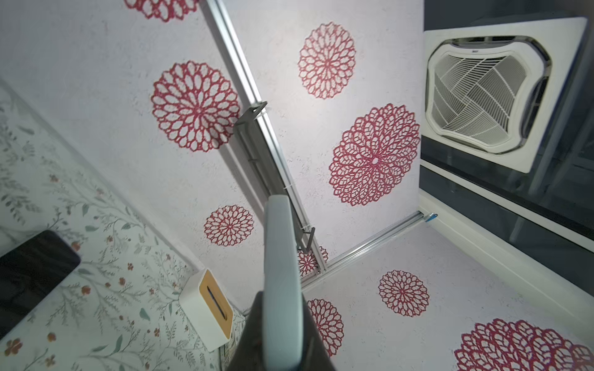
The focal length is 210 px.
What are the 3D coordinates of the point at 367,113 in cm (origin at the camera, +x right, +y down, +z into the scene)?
(28.2, -21.3, 66.7)

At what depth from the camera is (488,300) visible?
71.3cm

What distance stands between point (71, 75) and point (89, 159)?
17.1cm

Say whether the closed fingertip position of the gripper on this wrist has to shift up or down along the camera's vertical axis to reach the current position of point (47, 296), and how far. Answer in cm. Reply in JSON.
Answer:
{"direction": "down", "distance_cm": 9.9}

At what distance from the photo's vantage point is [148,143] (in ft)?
1.75

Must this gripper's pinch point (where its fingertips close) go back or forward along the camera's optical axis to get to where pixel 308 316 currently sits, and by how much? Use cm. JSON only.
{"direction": "back", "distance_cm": 2.3}

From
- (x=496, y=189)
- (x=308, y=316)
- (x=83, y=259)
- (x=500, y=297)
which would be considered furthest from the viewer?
(x=496, y=189)

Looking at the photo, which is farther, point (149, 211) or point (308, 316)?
point (149, 211)

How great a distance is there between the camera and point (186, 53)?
471mm

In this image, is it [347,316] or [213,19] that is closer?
[213,19]

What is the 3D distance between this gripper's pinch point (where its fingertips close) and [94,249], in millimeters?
468

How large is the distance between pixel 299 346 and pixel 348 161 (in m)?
0.73

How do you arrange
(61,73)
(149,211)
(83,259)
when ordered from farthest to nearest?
(149,211) → (61,73) → (83,259)

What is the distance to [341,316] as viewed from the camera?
84.4 centimetres

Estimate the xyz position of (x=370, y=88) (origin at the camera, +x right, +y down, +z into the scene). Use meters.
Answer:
(0.276, -0.271, 0.628)

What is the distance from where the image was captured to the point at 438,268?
83.4cm

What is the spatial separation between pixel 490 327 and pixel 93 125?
1.25 meters

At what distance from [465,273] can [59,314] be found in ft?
3.76

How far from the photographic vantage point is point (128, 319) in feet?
1.30

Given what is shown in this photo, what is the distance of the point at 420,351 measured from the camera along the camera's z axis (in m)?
0.69

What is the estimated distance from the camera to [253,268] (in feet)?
2.85

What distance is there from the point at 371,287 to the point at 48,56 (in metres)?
1.16

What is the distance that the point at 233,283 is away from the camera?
2.867ft

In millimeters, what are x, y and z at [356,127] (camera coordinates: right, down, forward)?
(254, -174, 682)

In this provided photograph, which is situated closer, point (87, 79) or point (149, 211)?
point (87, 79)

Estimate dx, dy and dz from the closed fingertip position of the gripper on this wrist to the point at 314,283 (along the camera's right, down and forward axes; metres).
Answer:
(0.163, 0.387, 0.878)

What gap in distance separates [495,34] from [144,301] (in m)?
2.24
